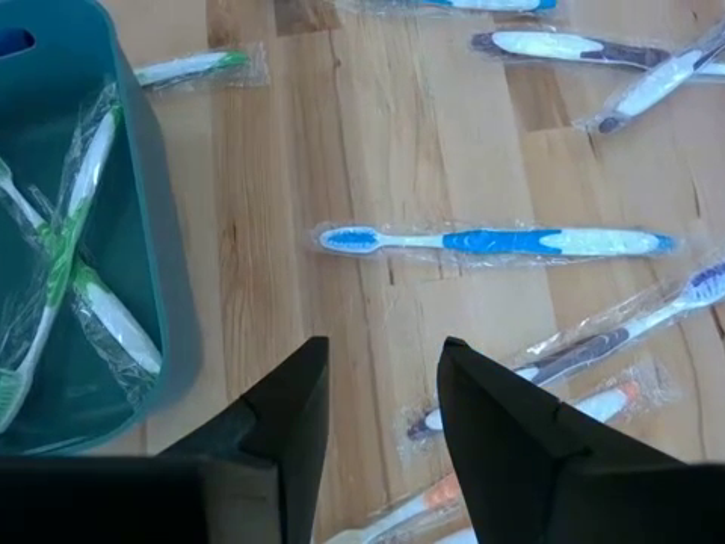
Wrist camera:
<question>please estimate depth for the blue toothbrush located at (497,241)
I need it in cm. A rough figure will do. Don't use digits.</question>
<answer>Twenty-six centimetres.</answer>
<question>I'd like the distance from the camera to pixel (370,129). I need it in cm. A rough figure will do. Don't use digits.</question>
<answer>Twenty-eight centimetres.</answer>
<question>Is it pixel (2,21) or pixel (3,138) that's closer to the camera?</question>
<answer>Pixel (2,21).</answer>
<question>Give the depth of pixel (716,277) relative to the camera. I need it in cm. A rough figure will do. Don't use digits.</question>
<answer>Twenty-four centimetres.</answer>
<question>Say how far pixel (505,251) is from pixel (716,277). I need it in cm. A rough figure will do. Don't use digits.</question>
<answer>Ten centimetres.</answer>
